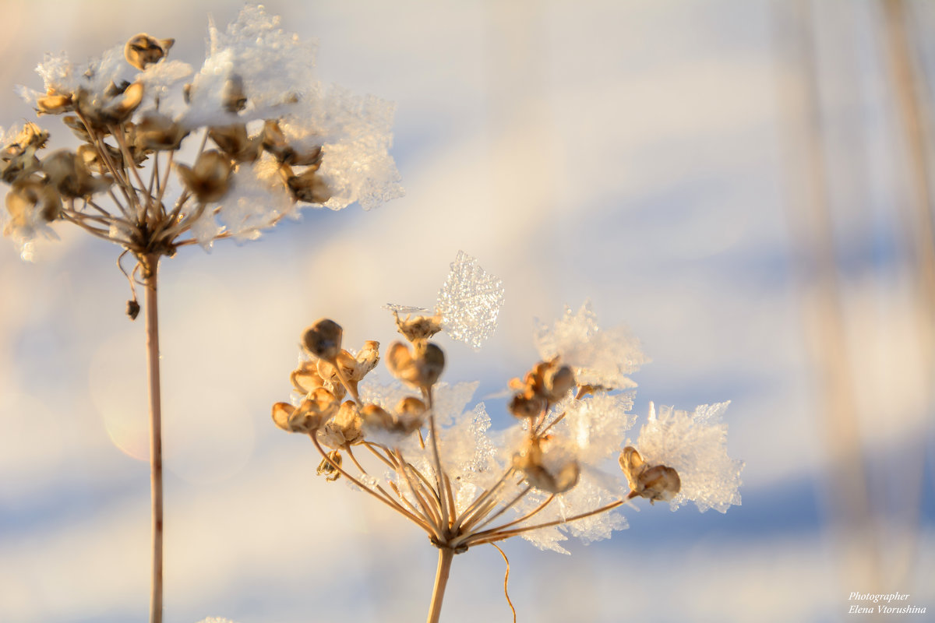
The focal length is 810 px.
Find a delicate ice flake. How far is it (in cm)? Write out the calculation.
Location: (347, 144)
Opposite edges: (312, 90), (385, 201)
Span in pixels = sqrt((385 - 312)**2 + (201 - 90)**2) = 133 px
True span ~ 1.4 cm
Distance = focal length * true span / span in pixels = 810 * 1.4 / 133 = 8.5 cm
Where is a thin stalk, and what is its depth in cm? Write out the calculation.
Location: (537, 526)
Opposite edges: (463, 543), (626, 500)
Span in pixels = sqrt((626 - 463)**2 + (543 - 500)**2) = 169 px
True span ~ 1.8 cm
Distance = focal length * true span / span in pixels = 810 * 1.8 / 169 = 8.6 cm
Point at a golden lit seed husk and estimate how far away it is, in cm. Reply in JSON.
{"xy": [72, 174], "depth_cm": 8.0}
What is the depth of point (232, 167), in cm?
8.1
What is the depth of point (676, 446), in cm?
8.4
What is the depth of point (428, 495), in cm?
8.8
